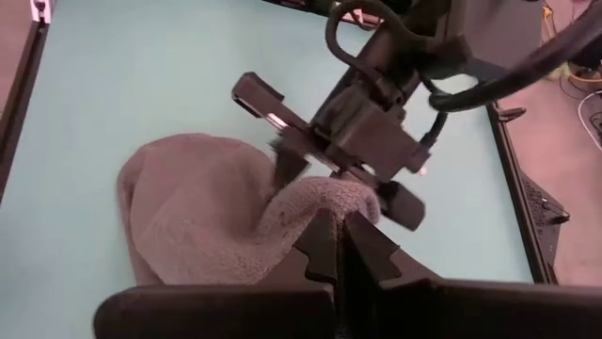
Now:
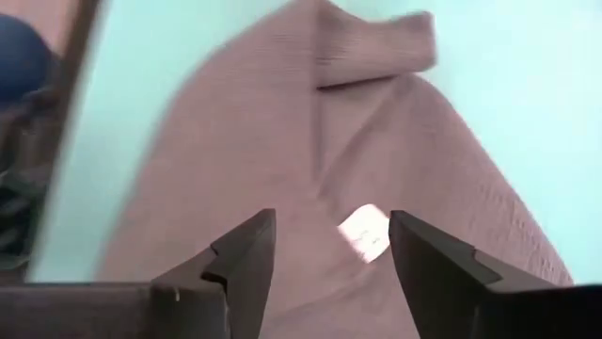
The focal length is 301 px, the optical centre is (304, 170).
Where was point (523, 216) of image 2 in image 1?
hidden
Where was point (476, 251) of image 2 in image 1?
on the gripper
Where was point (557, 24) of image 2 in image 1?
hidden
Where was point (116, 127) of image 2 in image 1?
[37, 214]
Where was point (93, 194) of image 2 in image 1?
[18, 265]
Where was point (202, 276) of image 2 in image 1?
on the gripper
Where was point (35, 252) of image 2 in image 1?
out of view
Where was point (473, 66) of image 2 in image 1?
hidden
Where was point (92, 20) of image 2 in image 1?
[19, 132]
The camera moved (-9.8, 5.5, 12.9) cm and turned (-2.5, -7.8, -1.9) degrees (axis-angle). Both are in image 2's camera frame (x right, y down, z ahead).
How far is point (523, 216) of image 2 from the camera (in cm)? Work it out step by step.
Same point in image 1: hidden, so can't triangulate
Estimated depth ≈ 27.8 cm
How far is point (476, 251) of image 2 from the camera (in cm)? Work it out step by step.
Same point in image 1: it moves with the camera, so can't triangulate
Estimated depth ≈ 7.2 cm
